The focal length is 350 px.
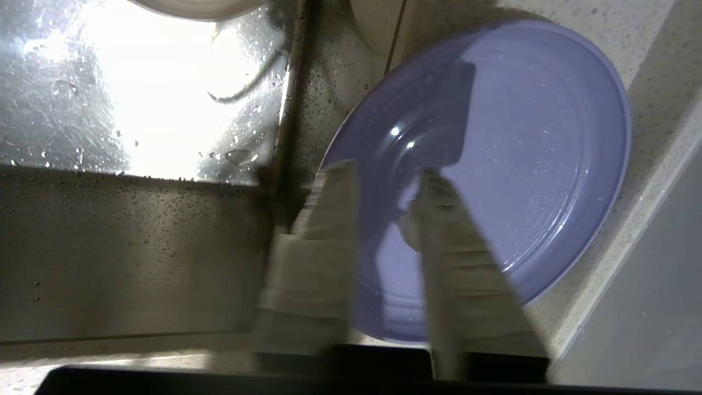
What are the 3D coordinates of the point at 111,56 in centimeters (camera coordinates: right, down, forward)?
(-22.6, -13.3, 32.8)

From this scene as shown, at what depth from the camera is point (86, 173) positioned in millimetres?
360

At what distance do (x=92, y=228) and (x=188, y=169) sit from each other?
0.11 metres

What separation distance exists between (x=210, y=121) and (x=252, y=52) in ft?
0.28

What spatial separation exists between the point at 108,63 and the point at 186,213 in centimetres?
15.8

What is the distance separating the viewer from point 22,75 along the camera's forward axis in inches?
12.33

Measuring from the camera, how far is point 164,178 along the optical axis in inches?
15.14

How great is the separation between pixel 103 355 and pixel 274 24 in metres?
0.31

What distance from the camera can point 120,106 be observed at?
347mm

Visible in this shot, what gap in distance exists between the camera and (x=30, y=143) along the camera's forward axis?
1.103 ft

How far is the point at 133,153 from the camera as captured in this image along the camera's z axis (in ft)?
1.21

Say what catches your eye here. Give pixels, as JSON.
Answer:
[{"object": "lavender plate", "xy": [509, 164]}]

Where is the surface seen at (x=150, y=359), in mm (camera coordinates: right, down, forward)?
(-131, 104, 227)

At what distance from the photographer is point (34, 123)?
0.33 metres

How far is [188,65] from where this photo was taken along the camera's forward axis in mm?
348
